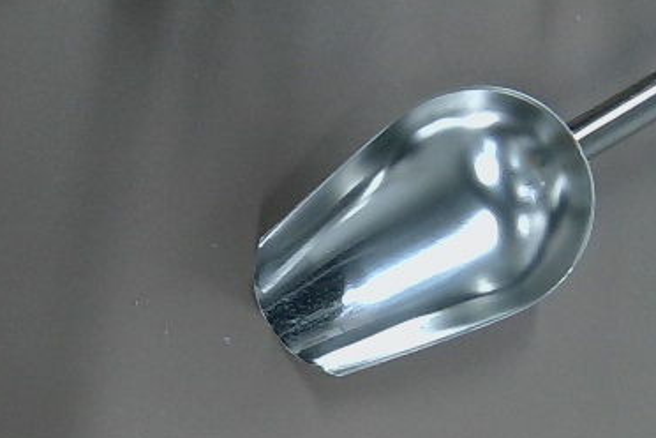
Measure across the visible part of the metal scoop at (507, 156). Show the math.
Physical size: about 8.6 cm
Endpoints: (460, 91), (578, 256)
Size in pixels = sqrt((578 - 460)^2 + (256 - 91)^2) = 203 px
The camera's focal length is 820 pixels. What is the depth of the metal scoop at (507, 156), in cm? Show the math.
Depth = focal length * physical size / size in pixels = 820 * 8.6 / 203 = 34.7 cm
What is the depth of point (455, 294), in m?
0.36
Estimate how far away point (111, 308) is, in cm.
37.0
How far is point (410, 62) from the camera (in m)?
0.38
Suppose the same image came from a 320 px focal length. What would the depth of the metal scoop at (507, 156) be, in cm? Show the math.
Depth = focal length * physical size / size in pixels = 320 * 8.6 / 203 = 13.6 cm
